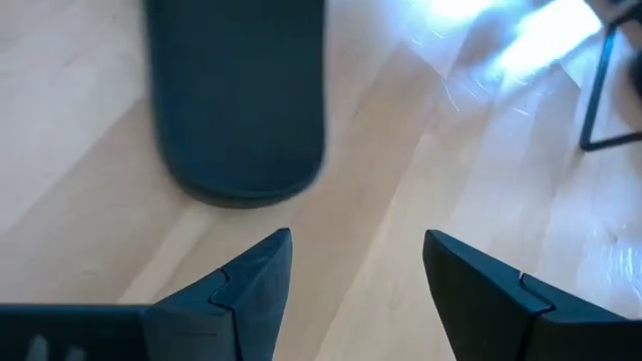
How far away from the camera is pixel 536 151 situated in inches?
10.92

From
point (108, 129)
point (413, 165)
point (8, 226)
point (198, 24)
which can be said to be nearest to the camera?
point (8, 226)

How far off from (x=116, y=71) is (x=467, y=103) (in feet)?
0.761

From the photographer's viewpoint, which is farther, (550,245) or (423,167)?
(550,245)

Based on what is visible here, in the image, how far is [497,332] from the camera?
63 mm

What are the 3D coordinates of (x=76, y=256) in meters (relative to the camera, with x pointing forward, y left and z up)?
(0.130, 0.100, -0.029)

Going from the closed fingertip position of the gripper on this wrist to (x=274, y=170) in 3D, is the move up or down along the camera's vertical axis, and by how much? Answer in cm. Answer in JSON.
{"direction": "up", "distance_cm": 2.6}

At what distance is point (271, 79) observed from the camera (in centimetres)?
17.9

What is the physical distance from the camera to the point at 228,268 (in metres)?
0.073

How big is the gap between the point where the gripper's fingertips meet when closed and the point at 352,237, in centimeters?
7.8

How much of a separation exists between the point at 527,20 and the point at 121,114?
0.354 metres

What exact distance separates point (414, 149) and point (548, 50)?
21.4 cm

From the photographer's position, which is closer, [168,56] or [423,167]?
[168,56]

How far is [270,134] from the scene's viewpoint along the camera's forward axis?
6.84 inches

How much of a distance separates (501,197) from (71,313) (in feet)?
0.882

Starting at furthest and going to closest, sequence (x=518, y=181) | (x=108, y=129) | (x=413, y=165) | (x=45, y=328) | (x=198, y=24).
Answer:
(x=518, y=181)
(x=413, y=165)
(x=198, y=24)
(x=108, y=129)
(x=45, y=328)

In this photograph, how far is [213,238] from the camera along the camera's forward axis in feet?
0.505

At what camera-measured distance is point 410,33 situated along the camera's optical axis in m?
0.238

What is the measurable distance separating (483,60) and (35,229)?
30.9 cm

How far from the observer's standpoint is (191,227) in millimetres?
150

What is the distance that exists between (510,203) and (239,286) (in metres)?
0.247

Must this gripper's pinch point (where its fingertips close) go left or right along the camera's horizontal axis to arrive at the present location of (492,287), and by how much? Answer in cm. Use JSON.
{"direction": "right", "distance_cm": 2.4}

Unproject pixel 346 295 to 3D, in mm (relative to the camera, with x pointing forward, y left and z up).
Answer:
(179, -12, -61)

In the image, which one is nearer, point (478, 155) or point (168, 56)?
point (168, 56)

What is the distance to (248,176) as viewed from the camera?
0.540 ft

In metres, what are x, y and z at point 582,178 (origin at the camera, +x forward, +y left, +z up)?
(0.301, -0.242, 0.005)

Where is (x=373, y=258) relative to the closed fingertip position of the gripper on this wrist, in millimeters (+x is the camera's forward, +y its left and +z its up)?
(81, -19, -24)
